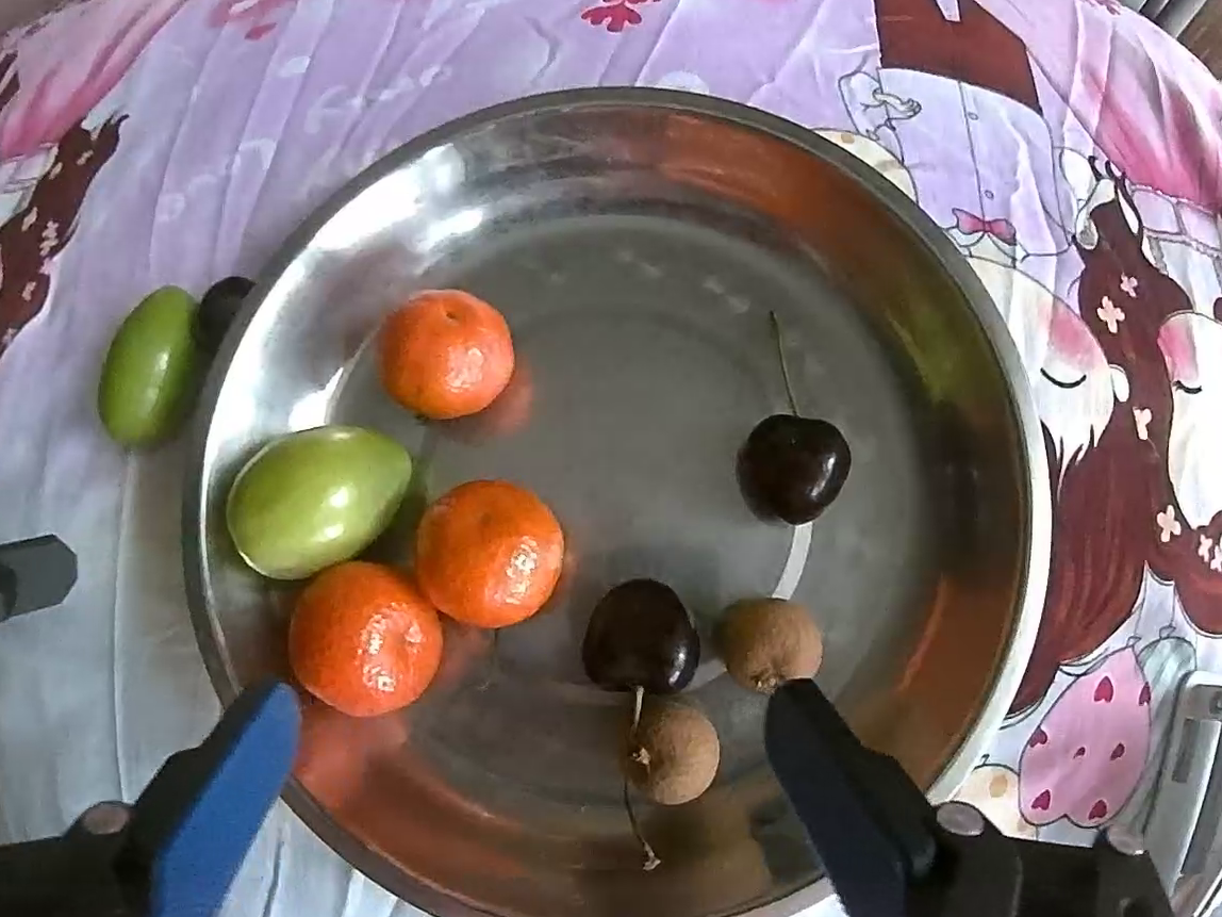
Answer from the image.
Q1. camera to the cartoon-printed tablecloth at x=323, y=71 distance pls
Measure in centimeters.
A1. 22.5 centimeters

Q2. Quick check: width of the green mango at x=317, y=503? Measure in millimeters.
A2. 36 millimeters

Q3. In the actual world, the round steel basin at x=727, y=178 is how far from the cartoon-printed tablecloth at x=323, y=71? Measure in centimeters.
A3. 17.6 centimeters

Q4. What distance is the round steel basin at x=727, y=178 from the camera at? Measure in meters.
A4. 0.172 meters

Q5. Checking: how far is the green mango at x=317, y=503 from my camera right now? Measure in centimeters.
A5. 16.0 centimeters

